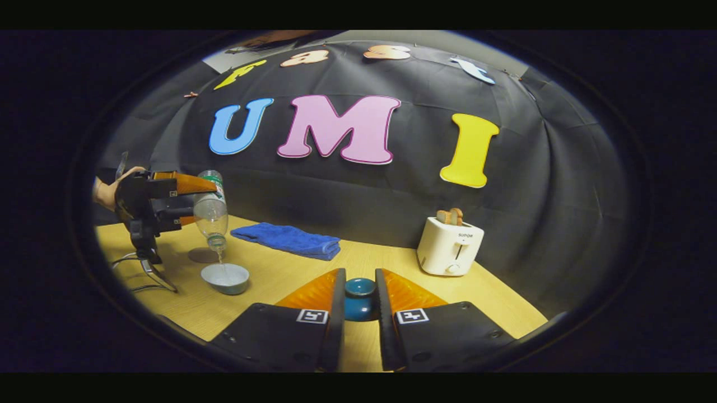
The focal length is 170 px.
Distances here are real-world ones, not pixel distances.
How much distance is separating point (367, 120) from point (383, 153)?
0.431 ft

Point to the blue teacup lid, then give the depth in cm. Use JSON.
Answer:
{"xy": [359, 297], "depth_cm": 11.0}

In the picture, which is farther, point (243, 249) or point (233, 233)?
point (233, 233)

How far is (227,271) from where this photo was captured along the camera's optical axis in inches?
8.18

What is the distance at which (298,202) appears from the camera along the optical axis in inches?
21.03

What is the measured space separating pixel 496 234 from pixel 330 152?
0.689m

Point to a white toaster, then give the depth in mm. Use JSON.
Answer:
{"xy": [449, 245], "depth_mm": 326}

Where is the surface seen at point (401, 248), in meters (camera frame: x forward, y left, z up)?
(0.536, -0.139, -0.126)

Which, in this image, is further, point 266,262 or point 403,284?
point 266,262

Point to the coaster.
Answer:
(202, 255)

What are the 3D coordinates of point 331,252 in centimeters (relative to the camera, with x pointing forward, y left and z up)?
(42.8, 7.1, -10.9)

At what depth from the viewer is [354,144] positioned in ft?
1.510

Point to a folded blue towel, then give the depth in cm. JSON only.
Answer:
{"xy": [289, 239], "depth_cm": 47.3}

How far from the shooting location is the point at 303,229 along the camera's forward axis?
563 millimetres

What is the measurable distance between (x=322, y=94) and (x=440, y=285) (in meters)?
0.715

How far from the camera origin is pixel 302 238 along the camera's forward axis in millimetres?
498

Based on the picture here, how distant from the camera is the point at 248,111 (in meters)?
0.424

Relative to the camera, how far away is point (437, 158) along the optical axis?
448 millimetres

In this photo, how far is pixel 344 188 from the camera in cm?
50.6

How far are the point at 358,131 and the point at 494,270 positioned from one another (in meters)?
0.812

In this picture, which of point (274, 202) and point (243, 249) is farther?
point (274, 202)

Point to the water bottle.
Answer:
[212,213]
